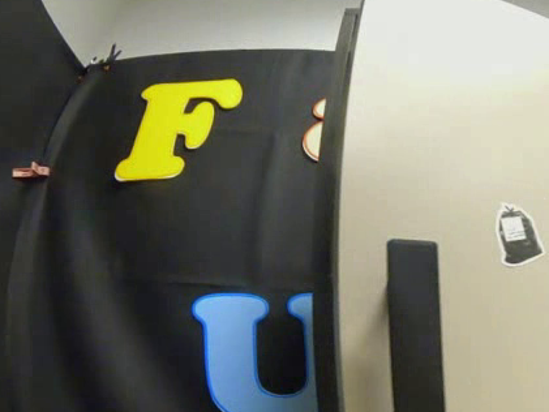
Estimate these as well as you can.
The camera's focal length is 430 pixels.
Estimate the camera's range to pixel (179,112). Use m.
~1.012 m
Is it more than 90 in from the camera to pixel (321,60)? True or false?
false
